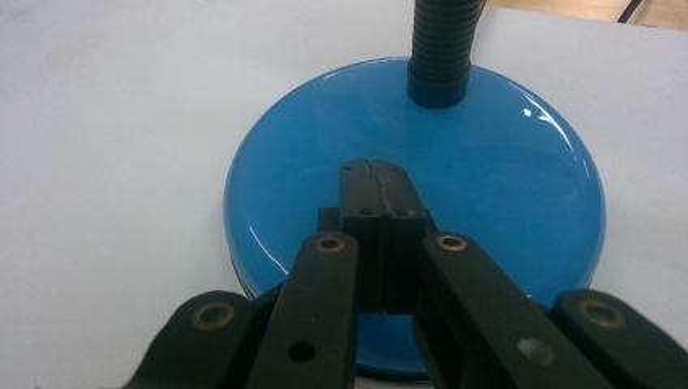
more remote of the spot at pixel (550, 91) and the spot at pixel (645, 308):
the spot at pixel (550, 91)
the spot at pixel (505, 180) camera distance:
12 centimeters
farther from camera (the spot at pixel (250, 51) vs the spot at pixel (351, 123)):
the spot at pixel (250, 51)
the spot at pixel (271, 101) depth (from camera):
19 centimeters
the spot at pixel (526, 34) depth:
21 centimeters
